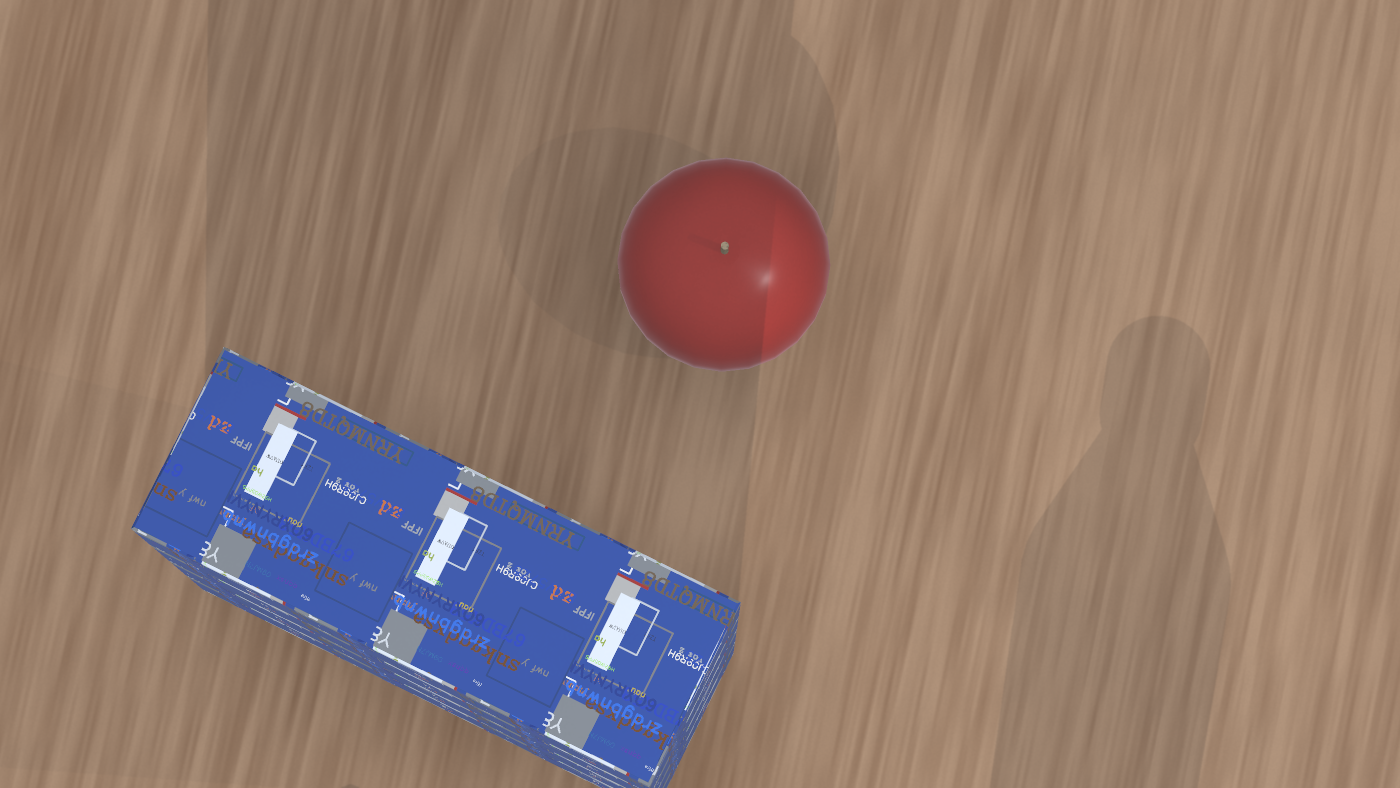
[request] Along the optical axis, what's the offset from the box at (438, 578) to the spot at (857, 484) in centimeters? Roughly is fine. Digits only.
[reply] 22
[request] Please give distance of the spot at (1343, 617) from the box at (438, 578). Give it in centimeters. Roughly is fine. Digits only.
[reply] 36
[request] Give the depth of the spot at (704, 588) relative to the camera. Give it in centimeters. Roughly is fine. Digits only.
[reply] 143
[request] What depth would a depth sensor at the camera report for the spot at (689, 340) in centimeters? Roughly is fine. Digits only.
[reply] 161
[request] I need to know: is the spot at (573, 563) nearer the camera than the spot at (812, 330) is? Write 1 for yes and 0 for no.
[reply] 1
